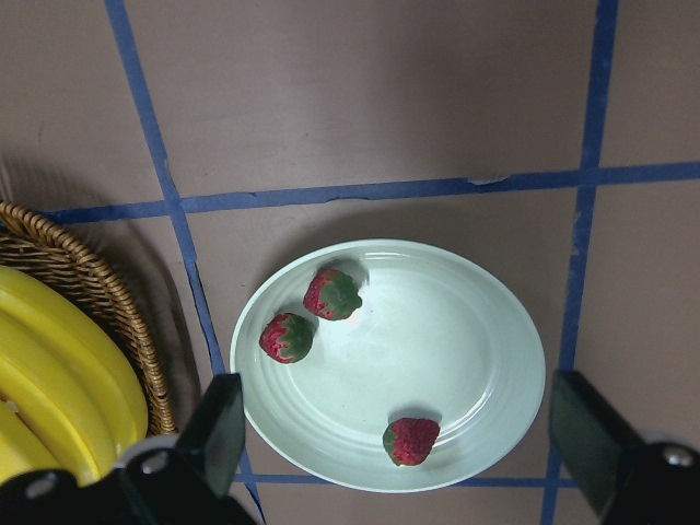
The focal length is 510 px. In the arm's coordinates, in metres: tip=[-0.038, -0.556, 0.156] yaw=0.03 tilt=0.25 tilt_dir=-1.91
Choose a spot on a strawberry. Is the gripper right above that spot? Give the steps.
Strawberry: at (409, 438)
Where the gripper would land: (407, 216)
Gap right in the picture ~ 0.005 m
Gap up in the picture ~ -0.151 m
Picture right, in the arm's axes = (cos(yaw), sin(yaw)) = (cos(0.03), sin(0.03)) = (1.000, 0.030)
Picture up, in the arm's axes = (-sin(yaw), cos(yaw)) = (-0.030, 1.000)
Move = gap right * picture right + gap up * picture up = 0.005 * (1.000, 0.030) + (-0.151) * (-0.030, 1.000) = (0.010, -0.151) m
New position = tip + move = (-0.038, -0.556) + (0.010, -0.151) = (-0.028, -0.707) m
Distance to move = sqrt(0.010**2 + (-0.151)**2) = 0.151 m
Lined up (within 0.02 m)? 0.151 >= 0.02, so no
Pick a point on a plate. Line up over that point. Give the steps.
Plate: at (441, 345)
Where the gripper would land: (407, 216)
Gap right in the picture ~ 0.023 m
Gap up in the picture ~ -0.086 m
Picture right, in the arm's axes = (cos(yaw), sin(yaw)) = (cos(0.03), sin(0.03)) = (1.000, 0.030)
Picture up, in the arm's axes = (-sin(yaw), cos(yaw)) = (-0.030, 1.000)
Move = gap right * picture right + gap up * picture up = 0.023 * (1.000, 0.030) + (-0.086) * (-0.030, 1.000) = (0.026, -0.085) m
New position = tip + move = (-0.038, -0.556) + (0.026, -0.085) = (-0.012, -0.641) m
Distance to move = sqrt(0.026**2 + (-0.085)**2) = 0.089 m
Lined up before the move (within 0.02 m)? 0.089 >= 0.02, so no
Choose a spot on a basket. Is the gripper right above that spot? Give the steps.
Basket: at (37, 246)
Where the gripper would land: (407, 216)
Gap right in the picture ~ -0.231 m
Gap up in the picture ~ -0.021 m
Picture right, in the arm's axes = (cos(yaw), sin(yaw)) = (cos(0.03), sin(0.03)) = (1.000, 0.030)
Picture up, in the arm's axes = (-sin(yaw), cos(yaw)) = (-0.030, 1.000)
Move = gap right * picture right + gap up * picture up = -0.231 * (1.000, 0.030) + (-0.021) * (-0.030, 1.000) = (-0.230, -0.028) m
New position = tip + move = (-0.038, -0.556) + (-0.230, -0.028) = (-0.268, -0.584) m
Distance to move = sqrt((-0.230)**2 + (-0.028)**2) = 0.232 m
Lined up (within 0.02 m)? 0.232 >= 0.02, so no
